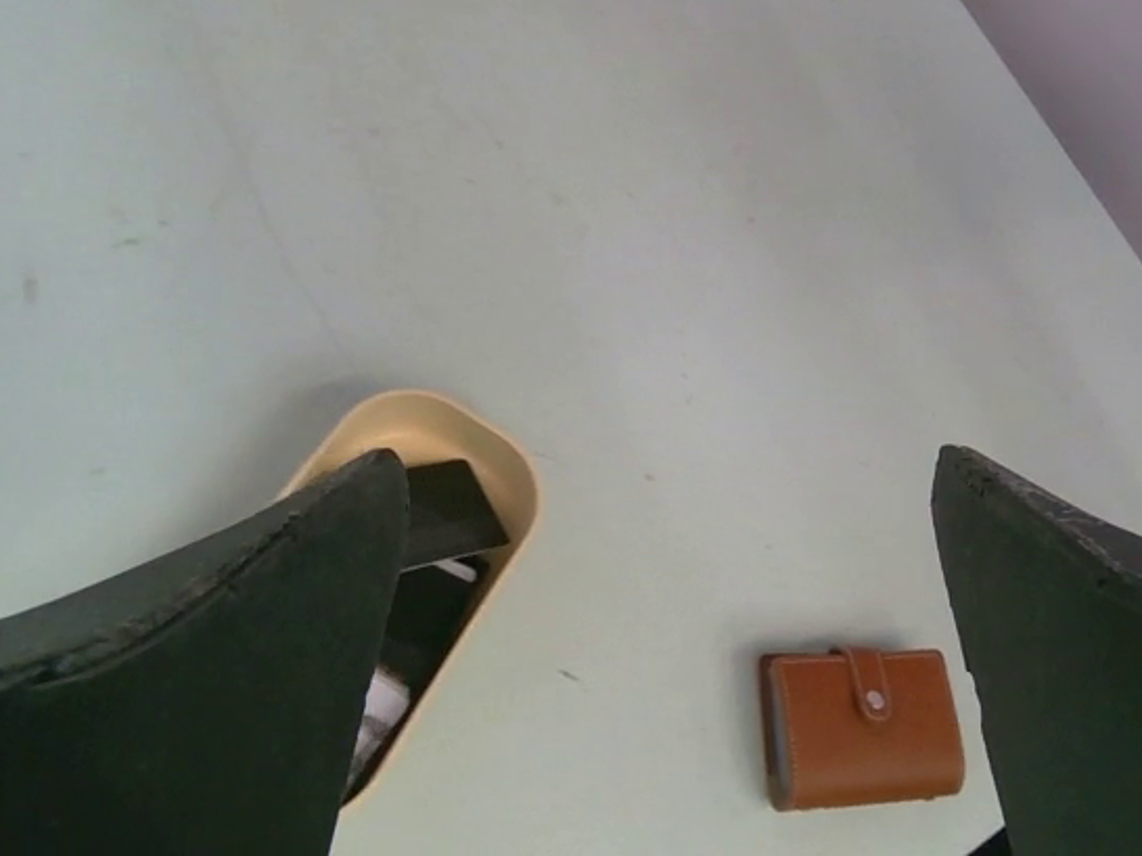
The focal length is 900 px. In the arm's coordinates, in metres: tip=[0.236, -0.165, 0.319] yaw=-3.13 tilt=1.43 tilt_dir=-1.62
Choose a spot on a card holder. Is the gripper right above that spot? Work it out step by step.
Card holder: at (854, 704)
Spot straight below the gripper: (422, 734)
Offset right in the picture ≈ 0.208 m
Offset up in the picture ≈ 0.021 m
Picture right, in the arm's axes = (cos(yaw), sin(yaw)) = (cos(-3.13), sin(-3.13)) = (-1.000, -0.012)
Picture up, in the arm's axes = (-sin(yaw), cos(yaw)) = (0.012, -1.000)
Move = offset right · picture right + offset up · picture up = 0.208 · (-1.000, -0.012) + 0.021 · (0.012, -1.000) = (-0.208, -0.023) m
Target = tip + move = (0.236, -0.165) + (-0.208, -0.023) = (0.028, -0.188) m
Length of the move = √((-0.208)² + (-0.023)²) = 0.209 m
Lined up (within 0.02 m)? 0.209 ≥ 0.02, so no
